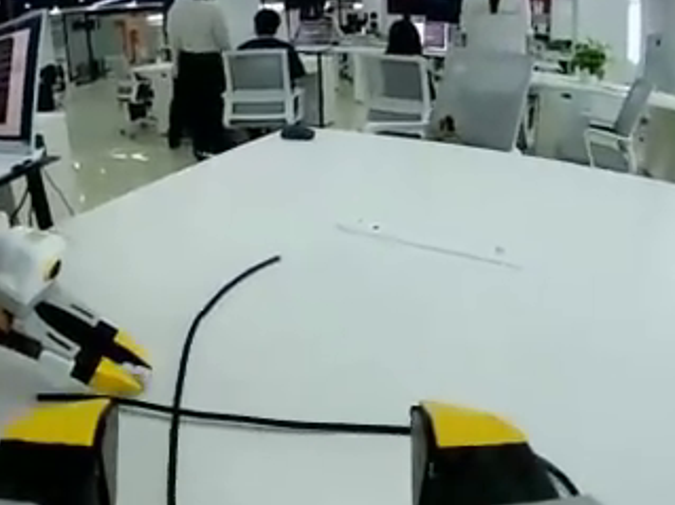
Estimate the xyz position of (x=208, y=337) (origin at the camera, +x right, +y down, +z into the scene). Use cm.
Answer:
(-13.8, 9.4, 46.4)

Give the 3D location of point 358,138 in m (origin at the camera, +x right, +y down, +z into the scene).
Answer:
(0.064, -0.323, 1.242)

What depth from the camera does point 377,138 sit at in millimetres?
1238

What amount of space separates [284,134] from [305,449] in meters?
1.026

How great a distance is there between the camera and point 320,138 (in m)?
1.254

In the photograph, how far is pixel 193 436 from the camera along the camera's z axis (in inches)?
13.51

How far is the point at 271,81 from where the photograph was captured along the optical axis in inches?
108.07

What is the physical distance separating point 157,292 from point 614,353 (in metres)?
0.556

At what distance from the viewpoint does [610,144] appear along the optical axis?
7.685ft

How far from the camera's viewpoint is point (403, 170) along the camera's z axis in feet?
3.213

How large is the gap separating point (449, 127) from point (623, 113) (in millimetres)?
1621

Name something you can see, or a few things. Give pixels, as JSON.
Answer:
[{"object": "cable", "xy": [178, 413]}]

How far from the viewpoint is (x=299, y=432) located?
35.6 centimetres

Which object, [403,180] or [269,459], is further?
[403,180]

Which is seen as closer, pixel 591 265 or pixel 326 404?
pixel 326 404

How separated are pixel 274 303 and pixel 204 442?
0.217 metres

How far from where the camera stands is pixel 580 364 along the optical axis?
41.6 centimetres

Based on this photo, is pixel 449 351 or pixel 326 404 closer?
pixel 326 404
